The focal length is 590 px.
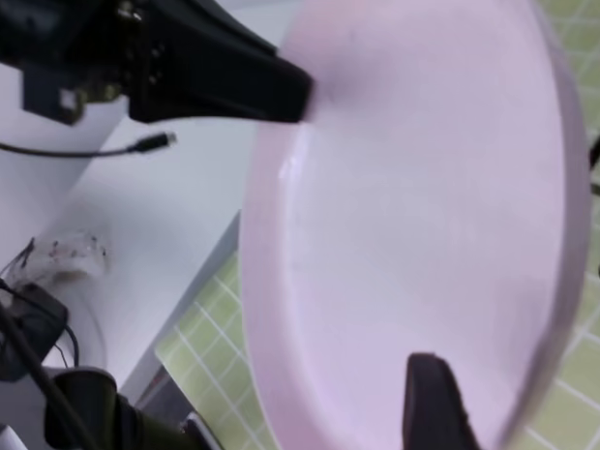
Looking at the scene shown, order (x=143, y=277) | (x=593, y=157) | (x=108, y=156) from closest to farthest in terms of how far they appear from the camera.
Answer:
(x=593, y=157)
(x=143, y=277)
(x=108, y=156)

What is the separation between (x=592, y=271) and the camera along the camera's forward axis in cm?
44.5

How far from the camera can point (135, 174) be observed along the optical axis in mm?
874

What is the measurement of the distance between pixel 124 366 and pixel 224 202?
22.2 cm

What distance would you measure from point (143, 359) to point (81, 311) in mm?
165

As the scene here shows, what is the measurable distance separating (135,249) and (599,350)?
1.846ft

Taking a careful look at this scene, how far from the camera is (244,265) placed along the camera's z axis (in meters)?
0.308

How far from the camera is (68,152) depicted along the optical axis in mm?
1012

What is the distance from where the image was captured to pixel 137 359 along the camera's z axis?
2.157 feet

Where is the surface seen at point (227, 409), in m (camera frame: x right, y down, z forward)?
(-0.069, 0.176, 0.557)

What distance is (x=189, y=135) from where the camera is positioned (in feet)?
2.763

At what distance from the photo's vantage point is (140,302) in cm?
71.0

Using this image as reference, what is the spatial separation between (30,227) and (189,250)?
0.468 meters

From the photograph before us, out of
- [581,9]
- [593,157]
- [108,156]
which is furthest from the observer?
[108,156]

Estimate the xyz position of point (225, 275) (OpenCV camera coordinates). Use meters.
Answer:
(-0.083, 0.057, 0.659)

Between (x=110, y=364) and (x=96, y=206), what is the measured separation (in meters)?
0.301

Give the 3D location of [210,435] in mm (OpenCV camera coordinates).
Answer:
(-84, 197, 547)

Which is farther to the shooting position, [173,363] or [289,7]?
[289,7]

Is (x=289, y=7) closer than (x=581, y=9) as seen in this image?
No

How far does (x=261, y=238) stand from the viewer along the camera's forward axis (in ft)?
1.020

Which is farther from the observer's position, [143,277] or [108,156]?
[108,156]

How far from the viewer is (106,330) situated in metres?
0.722

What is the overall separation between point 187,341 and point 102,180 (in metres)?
0.397
